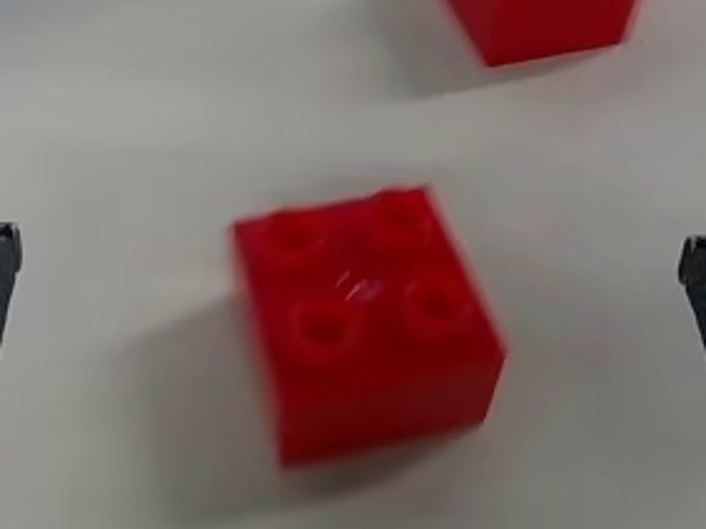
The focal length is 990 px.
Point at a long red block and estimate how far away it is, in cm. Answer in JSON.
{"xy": [370, 318], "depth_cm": 13.7}
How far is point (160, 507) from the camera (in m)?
0.134
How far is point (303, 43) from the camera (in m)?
0.202
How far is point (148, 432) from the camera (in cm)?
14.2
